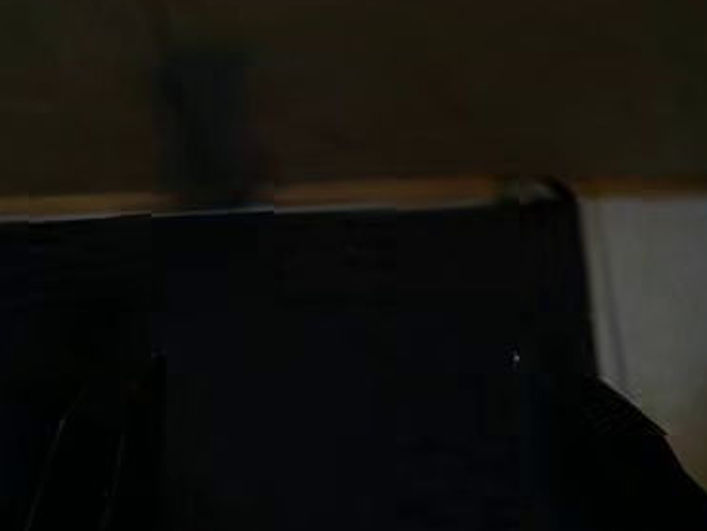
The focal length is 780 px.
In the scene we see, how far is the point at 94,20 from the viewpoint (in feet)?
1.59

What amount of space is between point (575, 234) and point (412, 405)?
0.852ft

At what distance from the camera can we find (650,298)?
2.756 ft

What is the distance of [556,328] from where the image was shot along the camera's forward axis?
81.7cm

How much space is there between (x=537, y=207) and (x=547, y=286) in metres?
0.09

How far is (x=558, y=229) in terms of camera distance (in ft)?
2.81

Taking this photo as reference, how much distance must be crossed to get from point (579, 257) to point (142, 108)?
0.49m

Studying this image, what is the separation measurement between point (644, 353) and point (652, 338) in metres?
0.02

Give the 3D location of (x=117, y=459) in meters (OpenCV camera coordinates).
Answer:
(-0.025, 0.020, 0.080)

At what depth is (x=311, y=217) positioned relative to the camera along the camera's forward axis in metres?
0.84

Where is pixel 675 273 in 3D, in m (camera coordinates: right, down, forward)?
(0.336, 0.008, 0.854)

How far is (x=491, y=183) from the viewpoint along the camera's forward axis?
2.632ft

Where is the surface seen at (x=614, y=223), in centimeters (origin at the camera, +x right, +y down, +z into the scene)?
(27.6, -4.5, 86.4)

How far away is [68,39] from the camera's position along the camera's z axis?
499 mm

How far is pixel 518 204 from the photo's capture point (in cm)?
86.5

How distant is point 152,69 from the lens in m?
0.54
